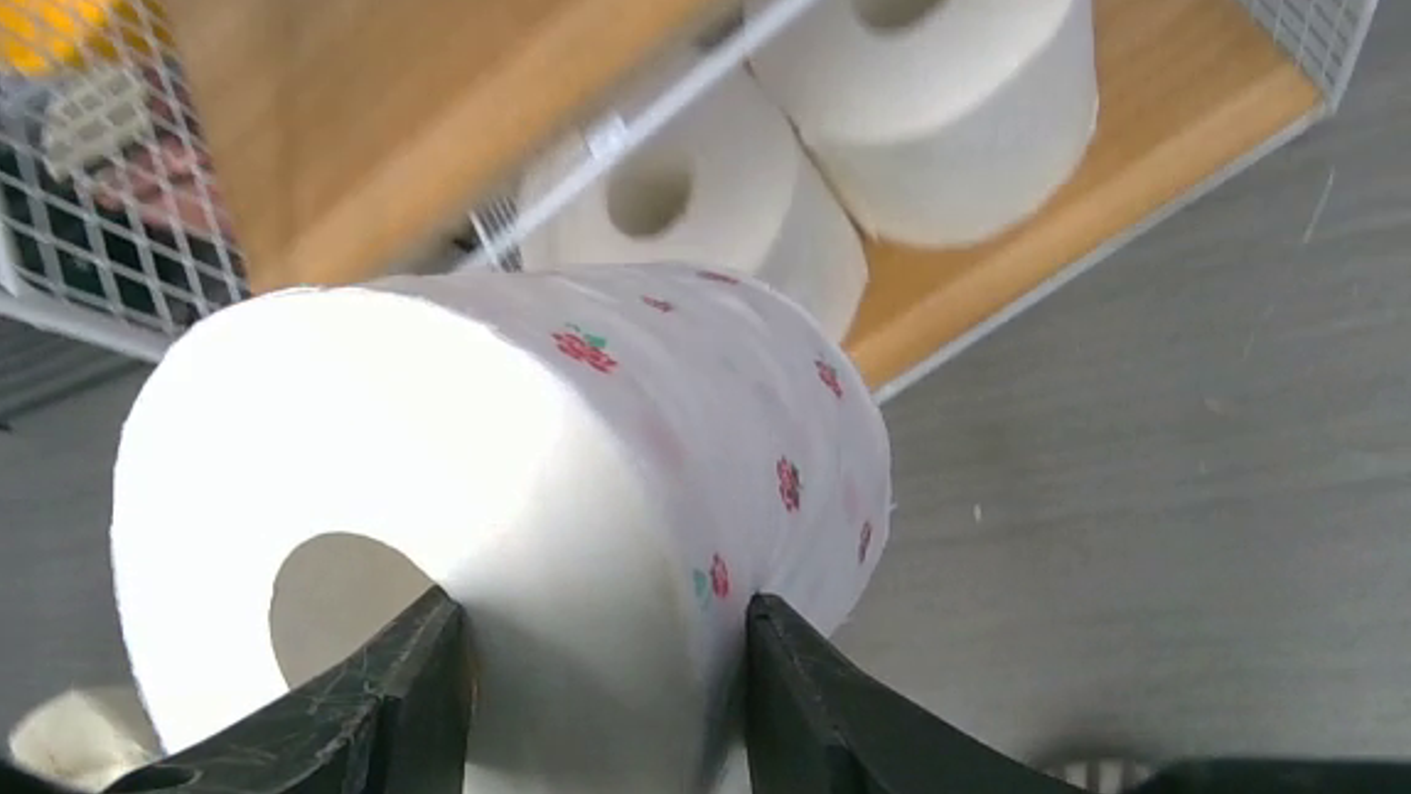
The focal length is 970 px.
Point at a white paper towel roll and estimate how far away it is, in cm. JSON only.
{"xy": [576, 549], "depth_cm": 12.0}
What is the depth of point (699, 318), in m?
0.168
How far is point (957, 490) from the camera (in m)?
0.398
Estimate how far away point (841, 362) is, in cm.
21.1
